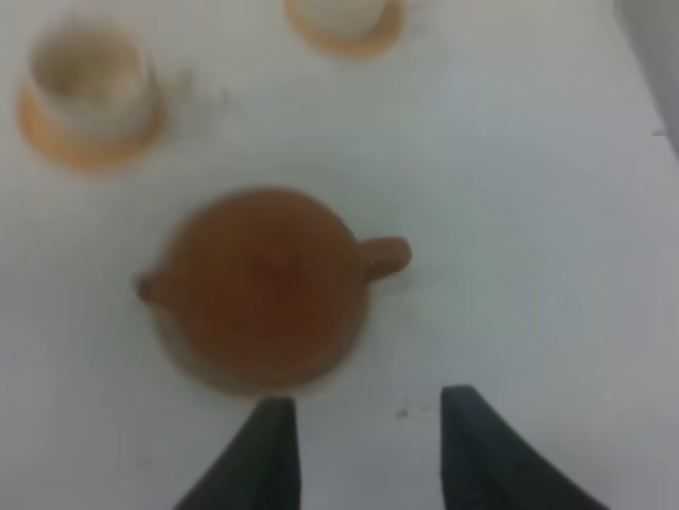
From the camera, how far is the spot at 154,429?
approximately 31.8 cm
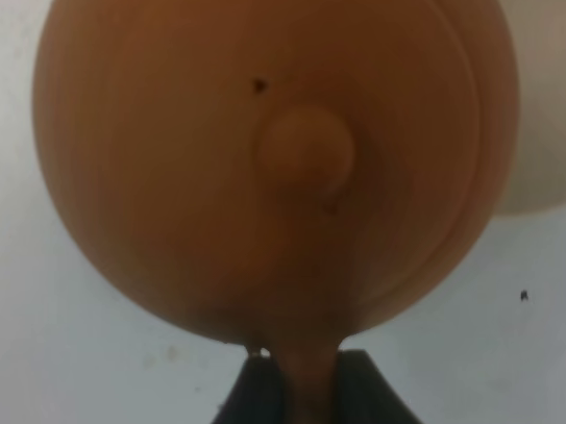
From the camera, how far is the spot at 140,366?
approximately 21.9 cm
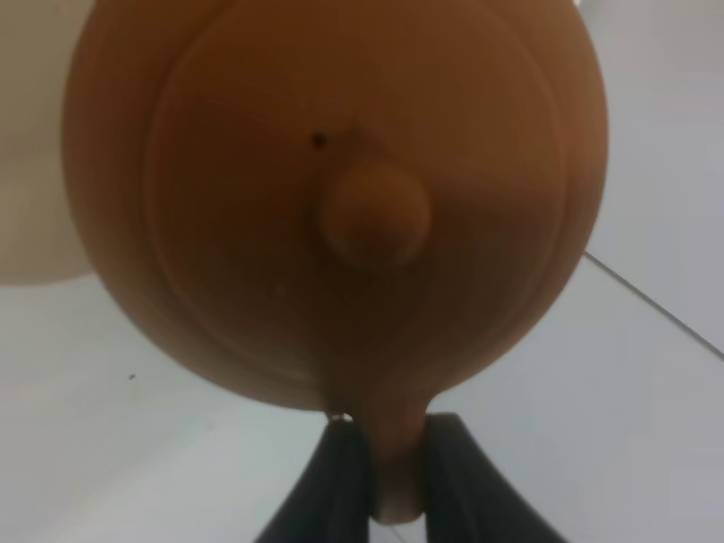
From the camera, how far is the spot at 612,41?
approximately 42.6 cm
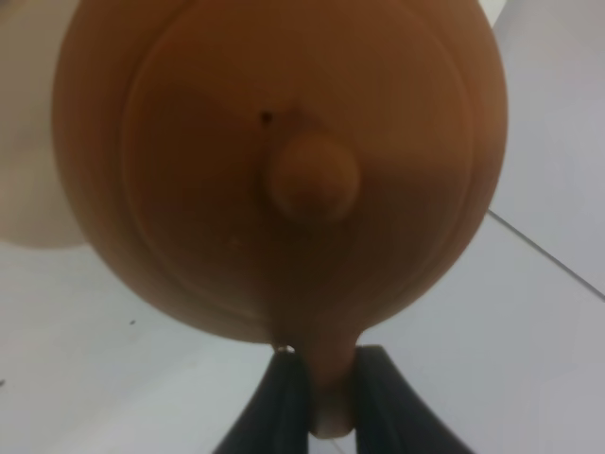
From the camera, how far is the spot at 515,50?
approximately 43.7 cm
